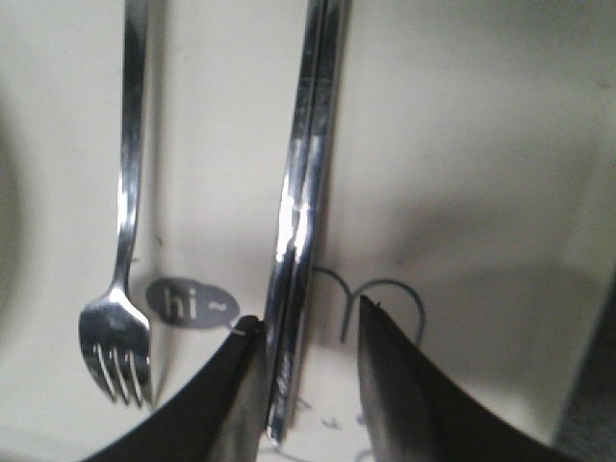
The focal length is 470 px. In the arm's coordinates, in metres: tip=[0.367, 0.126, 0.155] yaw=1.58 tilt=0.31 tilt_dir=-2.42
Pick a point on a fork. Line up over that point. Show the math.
Fork: pixel (114, 329)
Going straight down, the gripper lands at: (336, 310)
Gap right in the image ≈ -0.066 m
Gap up in the image ≈ -0.003 m
Image right, in the arm's axes = (cos(yaw), sin(yaw)) = (cos(1.58), sin(1.58)) = (-0.009, 1.000)
Image up, in the arm's axes = (-sin(yaw), cos(yaw)) = (-1.000, -0.009)
Move = gap right * image right + gap up * image up = -0.066 * (-0.009, 1.000) + (-0.003) * (-1.000, -0.009) = (0.004, -0.066) m
New position = tip + move = (0.367, 0.126) + (0.004, -0.066) = (0.371, 0.060) m
Length of the move = sqrt(0.004^2 + (-0.066)^2) = 0.066 m
Lined up before moving (within 0.02 m)? 0.066 >= 0.02, so no
